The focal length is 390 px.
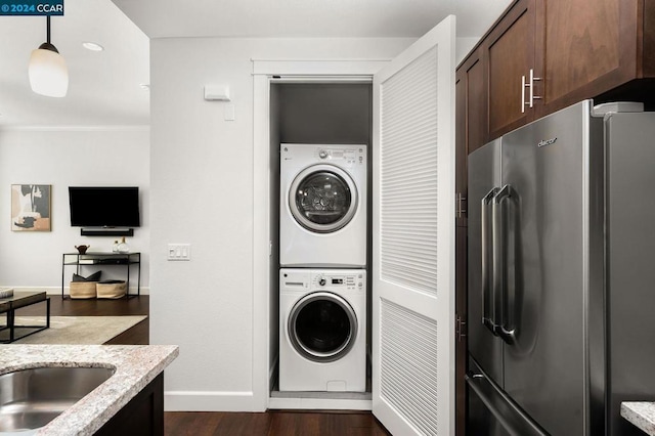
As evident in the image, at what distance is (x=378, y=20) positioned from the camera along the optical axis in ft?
7.86

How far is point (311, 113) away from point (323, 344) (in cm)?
230

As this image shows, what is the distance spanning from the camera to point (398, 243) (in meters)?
2.30

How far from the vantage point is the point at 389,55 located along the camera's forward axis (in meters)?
2.61

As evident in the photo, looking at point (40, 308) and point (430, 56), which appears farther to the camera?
point (40, 308)

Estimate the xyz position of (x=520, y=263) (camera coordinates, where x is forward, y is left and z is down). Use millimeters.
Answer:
(1319, -651, 154)

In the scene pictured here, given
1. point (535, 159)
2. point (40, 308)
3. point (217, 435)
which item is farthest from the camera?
point (40, 308)

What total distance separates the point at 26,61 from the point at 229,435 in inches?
145

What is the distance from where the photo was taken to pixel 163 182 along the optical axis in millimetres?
2656

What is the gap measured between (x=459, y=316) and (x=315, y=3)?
198 cm

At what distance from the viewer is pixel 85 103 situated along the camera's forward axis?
5031mm

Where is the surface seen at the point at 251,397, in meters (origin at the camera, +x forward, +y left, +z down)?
(2.65, 0.52, 1.22)

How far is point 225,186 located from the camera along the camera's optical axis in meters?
2.65

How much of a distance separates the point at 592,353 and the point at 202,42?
271cm

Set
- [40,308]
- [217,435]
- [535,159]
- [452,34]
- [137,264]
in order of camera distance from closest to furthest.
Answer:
[535,159] < [452,34] < [217,435] < [40,308] < [137,264]

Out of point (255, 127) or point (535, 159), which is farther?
point (255, 127)

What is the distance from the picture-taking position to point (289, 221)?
2.90m

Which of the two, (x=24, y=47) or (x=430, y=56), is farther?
(x=24, y=47)

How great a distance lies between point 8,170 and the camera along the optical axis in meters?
6.45

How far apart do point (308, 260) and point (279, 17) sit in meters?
1.63

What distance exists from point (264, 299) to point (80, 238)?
17.3 feet

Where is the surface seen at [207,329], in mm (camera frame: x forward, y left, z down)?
(2652, 815, 753)

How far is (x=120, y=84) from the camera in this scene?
13.9 feet
